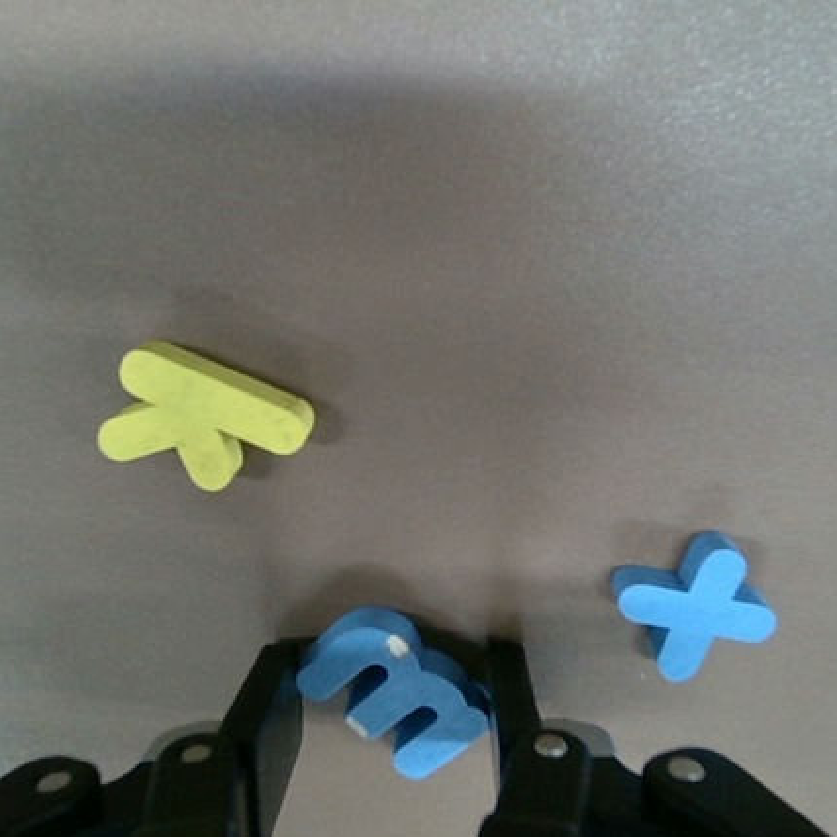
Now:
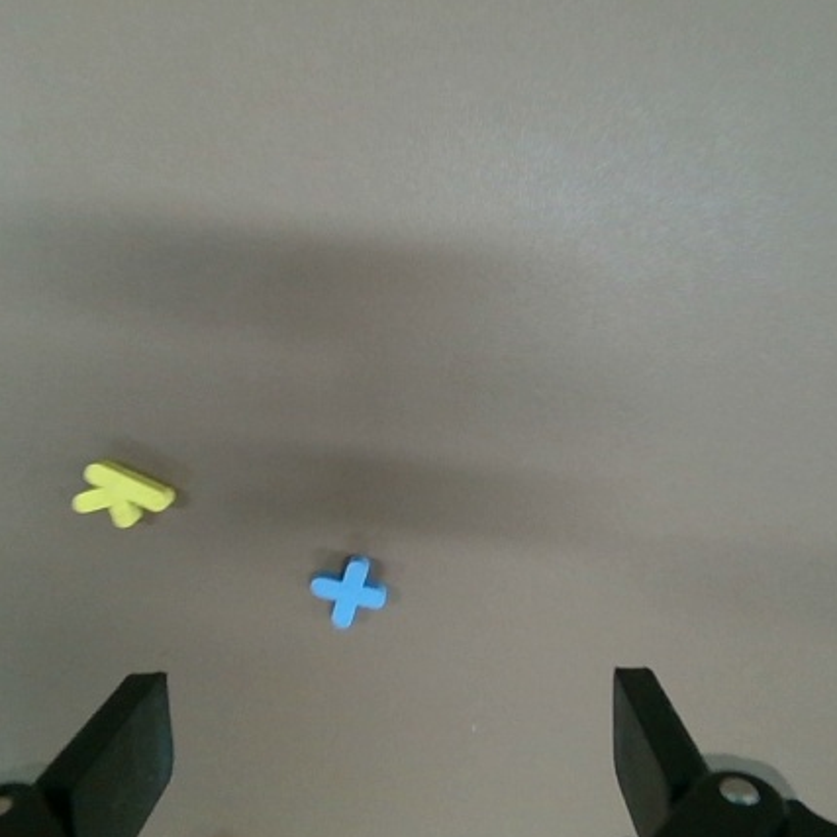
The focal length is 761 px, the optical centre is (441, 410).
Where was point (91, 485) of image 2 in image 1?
[135, 398]
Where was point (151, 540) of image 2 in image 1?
[276, 517]
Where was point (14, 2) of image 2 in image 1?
out of view
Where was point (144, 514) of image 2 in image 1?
[253, 460]
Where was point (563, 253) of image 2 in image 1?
out of view
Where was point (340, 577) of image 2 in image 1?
[679, 580]
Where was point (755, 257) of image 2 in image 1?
out of view
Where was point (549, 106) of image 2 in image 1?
out of view
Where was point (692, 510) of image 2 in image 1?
out of view
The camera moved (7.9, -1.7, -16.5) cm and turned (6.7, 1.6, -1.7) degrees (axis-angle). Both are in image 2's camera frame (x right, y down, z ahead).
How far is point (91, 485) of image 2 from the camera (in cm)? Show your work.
In image 1: (135, 398)
Lens distortion: small
With the camera's turn undone = (135, 398) rotated by (-6.7, -1.6, 1.7) degrees = (108, 478)
Parallax in x = 108 - 91 = 17 px
Pixels from centre = 108 - 441 = -333 px
Depth = (focal length * move right - pixels from centre * move ahead) / parallax = (761 * 7.9 - (-333) * (-16.5)) / 17 = (6011.9 - 5494.5) / 17 = 517.4 / 17 = 30.4 cm
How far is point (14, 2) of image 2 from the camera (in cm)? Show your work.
In image 1: out of view, so can't triangulate
Estimated depth ≈ 26.3 cm
